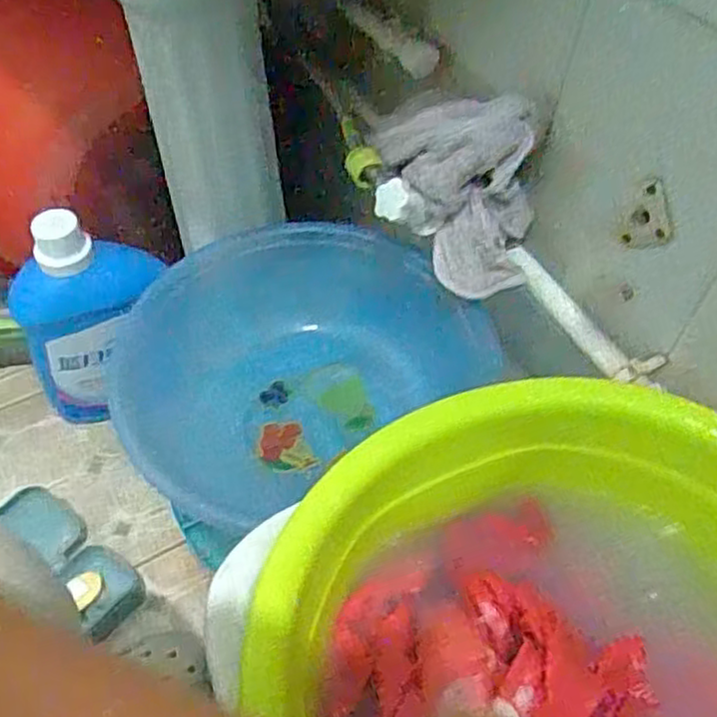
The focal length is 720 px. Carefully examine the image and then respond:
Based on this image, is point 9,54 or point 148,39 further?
point 9,54

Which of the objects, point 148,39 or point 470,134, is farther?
point 148,39

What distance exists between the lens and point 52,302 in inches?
31.76

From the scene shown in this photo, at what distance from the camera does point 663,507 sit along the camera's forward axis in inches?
17.00

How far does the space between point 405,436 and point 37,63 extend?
0.668 metres

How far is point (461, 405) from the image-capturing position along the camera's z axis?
427mm

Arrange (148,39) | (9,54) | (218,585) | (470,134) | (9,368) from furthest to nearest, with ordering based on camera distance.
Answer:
1. (9,368)
2. (9,54)
3. (148,39)
4. (470,134)
5. (218,585)

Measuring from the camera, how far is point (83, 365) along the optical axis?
0.851m

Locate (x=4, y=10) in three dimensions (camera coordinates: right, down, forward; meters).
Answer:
(-0.377, -0.370, 0.764)

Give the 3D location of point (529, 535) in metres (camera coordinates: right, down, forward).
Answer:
(0.108, 0.112, 0.454)

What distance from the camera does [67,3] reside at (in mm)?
736

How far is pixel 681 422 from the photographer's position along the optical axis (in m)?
0.422

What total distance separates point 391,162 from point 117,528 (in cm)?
52.5

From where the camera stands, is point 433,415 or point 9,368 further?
point 9,368

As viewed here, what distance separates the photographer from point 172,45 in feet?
2.399

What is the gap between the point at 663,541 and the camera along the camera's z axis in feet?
1.414

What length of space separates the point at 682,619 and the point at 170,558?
597 mm

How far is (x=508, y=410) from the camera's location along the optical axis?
0.430m

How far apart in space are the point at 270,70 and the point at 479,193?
0.299m

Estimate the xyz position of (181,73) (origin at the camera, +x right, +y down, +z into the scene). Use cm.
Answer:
(-18.9, -30.4, 76.6)

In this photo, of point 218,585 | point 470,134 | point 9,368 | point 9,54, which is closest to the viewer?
point 218,585

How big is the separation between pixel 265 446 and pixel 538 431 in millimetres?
295

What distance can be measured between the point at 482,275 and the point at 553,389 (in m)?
0.207
